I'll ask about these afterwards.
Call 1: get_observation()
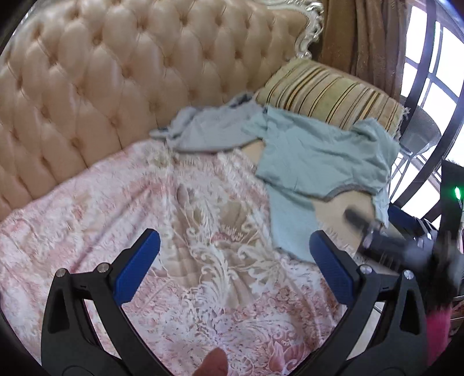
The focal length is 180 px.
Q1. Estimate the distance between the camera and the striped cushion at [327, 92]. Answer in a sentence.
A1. The distance between the lens and the striped cushion at [327, 92] is 19.7 inches.

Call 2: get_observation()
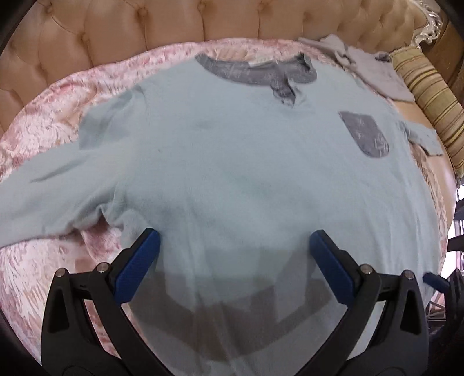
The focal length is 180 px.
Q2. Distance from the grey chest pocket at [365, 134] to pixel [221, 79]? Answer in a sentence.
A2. The distance separating pixel [221, 79] and the grey chest pocket at [365, 134] is roughly 6.7 inches.

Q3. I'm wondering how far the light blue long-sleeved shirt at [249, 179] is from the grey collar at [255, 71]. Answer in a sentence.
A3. The light blue long-sleeved shirt at [249, 179] lies at a distance from the grey collar at [255, 71] of about 5.7 inches.

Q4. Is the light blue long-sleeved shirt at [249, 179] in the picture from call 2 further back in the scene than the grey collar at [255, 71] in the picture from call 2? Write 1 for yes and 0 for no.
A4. 0

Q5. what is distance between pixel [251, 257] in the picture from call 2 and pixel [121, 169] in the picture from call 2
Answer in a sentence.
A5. distance from pixel [251, 257] in the picture from call 2 to pixel [121, 169] in the picture from call 2 is roughly 4.4 inches

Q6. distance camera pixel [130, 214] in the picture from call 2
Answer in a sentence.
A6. The photo places pixel [130, 214] in the picture from call 2 at a depth of 4.2 inches.

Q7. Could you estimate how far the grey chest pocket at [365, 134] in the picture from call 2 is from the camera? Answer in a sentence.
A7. The depth at the grey chest pocket at [365, 134] in the picture from call 2 is 6.2 inches.

